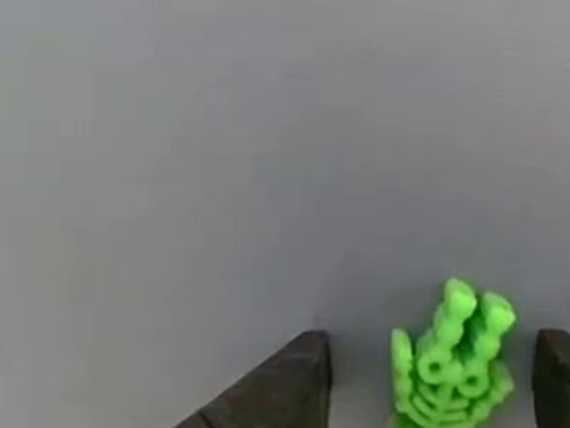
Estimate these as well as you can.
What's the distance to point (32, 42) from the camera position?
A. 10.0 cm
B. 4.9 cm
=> A
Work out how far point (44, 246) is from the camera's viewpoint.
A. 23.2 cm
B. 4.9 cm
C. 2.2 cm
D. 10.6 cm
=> D
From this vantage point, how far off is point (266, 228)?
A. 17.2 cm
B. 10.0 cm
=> B
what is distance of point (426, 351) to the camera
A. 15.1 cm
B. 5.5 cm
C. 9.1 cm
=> C
